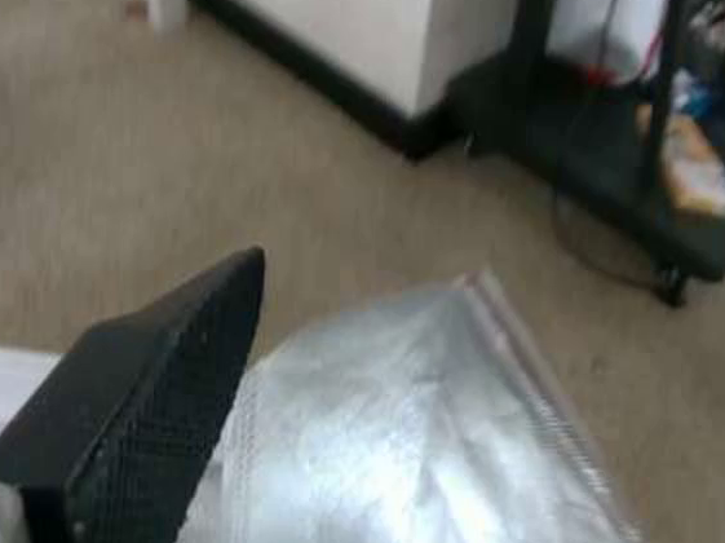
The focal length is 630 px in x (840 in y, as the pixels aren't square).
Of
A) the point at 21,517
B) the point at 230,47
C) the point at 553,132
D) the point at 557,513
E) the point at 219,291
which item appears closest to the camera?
the point at 21,517

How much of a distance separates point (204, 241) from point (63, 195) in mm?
157

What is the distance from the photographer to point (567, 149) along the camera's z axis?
816 mm

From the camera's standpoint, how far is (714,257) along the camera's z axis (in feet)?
2.301

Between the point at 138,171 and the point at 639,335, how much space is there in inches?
24.02

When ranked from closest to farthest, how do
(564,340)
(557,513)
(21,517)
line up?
(21,517)
(557,513)
(564,340)

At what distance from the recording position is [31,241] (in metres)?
0.686

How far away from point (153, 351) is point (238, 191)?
70.5 centimetres

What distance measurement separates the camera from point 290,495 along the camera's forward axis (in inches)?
9.81

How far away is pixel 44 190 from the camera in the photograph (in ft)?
2.426

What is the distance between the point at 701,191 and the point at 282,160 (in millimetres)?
544

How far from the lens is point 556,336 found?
692mm

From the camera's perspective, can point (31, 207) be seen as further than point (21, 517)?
Yes

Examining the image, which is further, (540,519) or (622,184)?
(622,184)

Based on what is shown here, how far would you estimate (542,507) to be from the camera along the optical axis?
0.217 meters

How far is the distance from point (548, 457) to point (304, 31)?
0.805 meters

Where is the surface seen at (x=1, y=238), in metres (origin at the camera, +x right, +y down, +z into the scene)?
(-0.353, -0.026, 0.684)

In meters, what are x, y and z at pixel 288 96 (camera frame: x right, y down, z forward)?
(-0.103, -0.192, 0.935)

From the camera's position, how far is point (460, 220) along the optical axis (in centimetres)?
80.7

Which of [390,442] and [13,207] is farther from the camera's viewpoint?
[13,207]

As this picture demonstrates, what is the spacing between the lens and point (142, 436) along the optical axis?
8.3cm

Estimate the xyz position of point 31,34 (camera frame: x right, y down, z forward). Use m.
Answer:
(-0.455, -0.250, 0.946)

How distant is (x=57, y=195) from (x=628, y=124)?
0.745m
